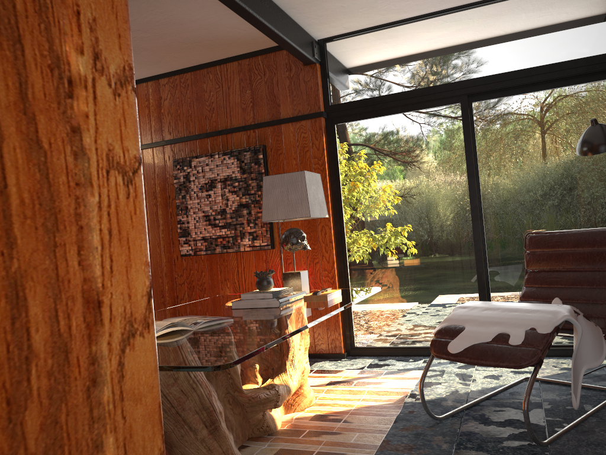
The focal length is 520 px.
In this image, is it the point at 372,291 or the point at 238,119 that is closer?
the point at 372,291

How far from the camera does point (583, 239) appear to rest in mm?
3080

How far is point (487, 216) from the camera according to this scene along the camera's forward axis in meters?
3.86

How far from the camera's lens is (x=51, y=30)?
360 millimetres

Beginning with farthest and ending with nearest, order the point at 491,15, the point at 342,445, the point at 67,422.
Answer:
1. the point at 491,15
2. the point at 342,445
3. the point at 67,422

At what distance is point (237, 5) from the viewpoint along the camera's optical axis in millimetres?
3081

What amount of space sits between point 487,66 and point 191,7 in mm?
2128

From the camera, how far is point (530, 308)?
2.50 m

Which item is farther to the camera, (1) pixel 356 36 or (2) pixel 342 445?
(1) pixel 356 36

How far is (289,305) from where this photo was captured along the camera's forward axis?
2.70 meters

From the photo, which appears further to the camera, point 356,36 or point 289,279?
point 356,36

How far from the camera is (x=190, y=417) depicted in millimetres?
2040

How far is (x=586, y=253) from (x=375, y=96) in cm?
191

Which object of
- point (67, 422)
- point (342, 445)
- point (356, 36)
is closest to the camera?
point (67, 422)

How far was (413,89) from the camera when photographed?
13.1ft

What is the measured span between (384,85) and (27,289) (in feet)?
13.2

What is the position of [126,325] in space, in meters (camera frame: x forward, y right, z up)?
(0.40, -0.14, -0.07)

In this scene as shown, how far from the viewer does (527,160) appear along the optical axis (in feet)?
12.3

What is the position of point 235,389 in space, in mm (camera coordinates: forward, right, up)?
(2373, -304, -732)

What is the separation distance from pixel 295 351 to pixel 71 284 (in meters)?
2.63

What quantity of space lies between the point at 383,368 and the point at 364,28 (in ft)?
8.52

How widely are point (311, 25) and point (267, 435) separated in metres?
2.91

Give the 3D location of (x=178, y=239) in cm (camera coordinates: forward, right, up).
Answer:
(474, -112, -10)
